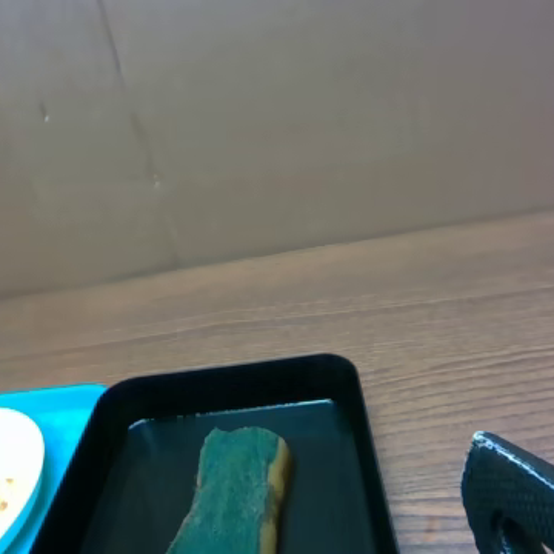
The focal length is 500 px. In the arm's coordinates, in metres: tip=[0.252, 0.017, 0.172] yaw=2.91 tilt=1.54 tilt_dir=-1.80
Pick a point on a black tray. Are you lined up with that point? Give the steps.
Black tray: at (122, 500)
Going straight down, the gripper lands: below the picture
Error right in the picture: about -0.107 m
Error up in the picture: about 0.154 m
Picture right, in the arm's axes = (cos(yaw), sin(yaw)) = (cos(2.91), sin(2.91)) = (-0.973, 0.230)
Picture up, in the arm's axes = (-sin(yaw), cos(yaw)) = (-0.230, -0.973)
Move = error right * picture right + error up * picture up = -0.107 * (-0.973, 0.230) + 0.154 * (-0.230, -0.973) = (0.069, -0.174) m
Goal = tip + move = (0.252, 0.017) + (0.069, -0.174) = (0.321, -0.157) m
Length of the move = sqrt(0.069^2 + (-0.174)^2) = 0.187 m
Lined up (within 0.02 m)? 0.187 >= 0.02, so no
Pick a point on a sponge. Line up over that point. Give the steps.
Sponge: at (245, 456)
Going straight down, the gripper lands: below the picture
Error right in the picture: about -0.021 m
Error up in the picture: about 0.151 m
Picture right, in the arm's axes = (cos(yaw), sin(yaw)) = (cos(2.91), sin(2.91)) = (-0.973, 0.230)
Picture up, in the arm's axes = (-sin(yaw), cos(yaw)) = (-0.230, -0.973)
Move = error right * picture right + error up * picture up = -0.021 * (-0.973, 0.230) + 0.151 * (-0.230, -0.973) = (-0.014, -0.152) m
Goal = tip + move = (0.252, 0.017) + (-0.014, -0.152) = (0.238, -0.135) m
Length of the move = sqrt((-0.014)^2 + (-0.152)^2) = 0.153 m
Lined up before the move (within 0.02 m)? 0.153 >= 0.02, so no
